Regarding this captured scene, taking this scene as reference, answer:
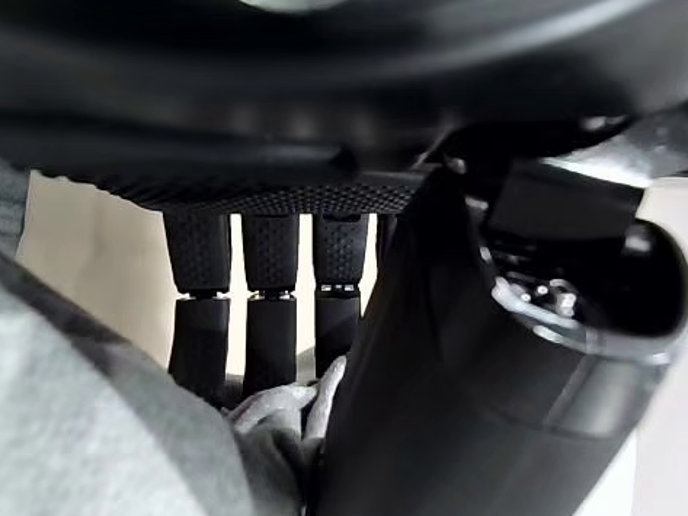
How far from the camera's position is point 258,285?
0.145 metres

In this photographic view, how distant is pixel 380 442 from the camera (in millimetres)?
71

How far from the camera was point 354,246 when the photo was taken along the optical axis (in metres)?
0.139

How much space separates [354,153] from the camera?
0.220ft

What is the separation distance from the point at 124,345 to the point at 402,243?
0.152ft

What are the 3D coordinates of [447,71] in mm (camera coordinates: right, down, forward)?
(11, -20, 49)

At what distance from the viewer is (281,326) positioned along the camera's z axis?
14.5cm

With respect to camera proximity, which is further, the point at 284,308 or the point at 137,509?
the point at 284,308

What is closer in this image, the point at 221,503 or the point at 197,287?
the point at 221,503

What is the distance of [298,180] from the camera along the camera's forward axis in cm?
7.8

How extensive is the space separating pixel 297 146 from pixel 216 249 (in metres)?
0.080

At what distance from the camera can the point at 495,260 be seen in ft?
0.207

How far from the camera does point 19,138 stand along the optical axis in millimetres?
59

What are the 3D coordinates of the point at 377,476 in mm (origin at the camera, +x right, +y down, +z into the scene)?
(5, 36, 73)

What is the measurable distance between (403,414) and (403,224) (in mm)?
29

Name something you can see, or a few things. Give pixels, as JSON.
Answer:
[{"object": "grey cloth", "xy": [58, 448]}]

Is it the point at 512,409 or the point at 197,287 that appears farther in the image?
the point at 197,287

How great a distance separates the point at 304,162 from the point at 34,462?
5.2 cm
